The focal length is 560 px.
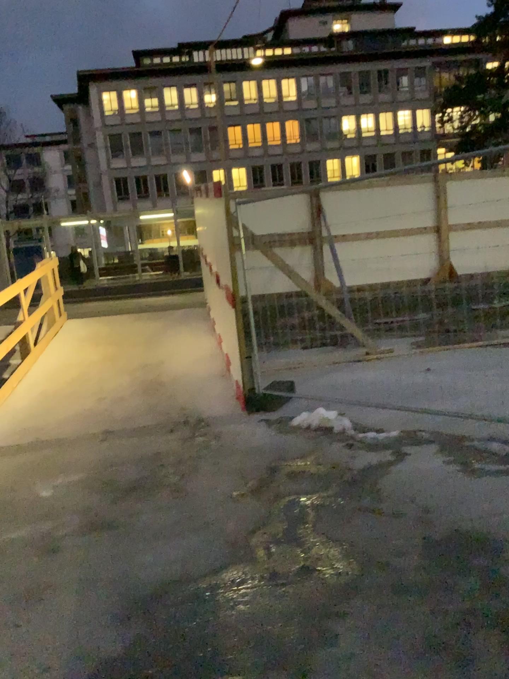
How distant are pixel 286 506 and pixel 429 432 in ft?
4.87

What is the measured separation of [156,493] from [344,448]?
1400 millimetres

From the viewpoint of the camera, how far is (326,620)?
2262 millimetres

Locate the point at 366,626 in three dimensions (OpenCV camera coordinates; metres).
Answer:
(0.44, 1.15, 2.20)

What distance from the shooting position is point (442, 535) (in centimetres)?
279

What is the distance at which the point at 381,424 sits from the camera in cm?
450

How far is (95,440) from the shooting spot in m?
4.85

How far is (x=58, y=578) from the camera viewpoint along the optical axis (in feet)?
9.05

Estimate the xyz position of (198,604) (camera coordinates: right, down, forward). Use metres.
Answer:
(-0.24, 1.19, 2.46)

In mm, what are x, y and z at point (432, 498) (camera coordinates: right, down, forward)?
(1016, 946, 3188)

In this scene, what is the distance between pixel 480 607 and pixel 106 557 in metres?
1.80

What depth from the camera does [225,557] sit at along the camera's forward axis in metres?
2.82

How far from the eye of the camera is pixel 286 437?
4492 millimetres

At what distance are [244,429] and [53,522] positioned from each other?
5.92ft

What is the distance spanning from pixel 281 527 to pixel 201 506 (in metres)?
0.59

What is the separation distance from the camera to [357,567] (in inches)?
102

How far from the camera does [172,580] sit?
2656mm
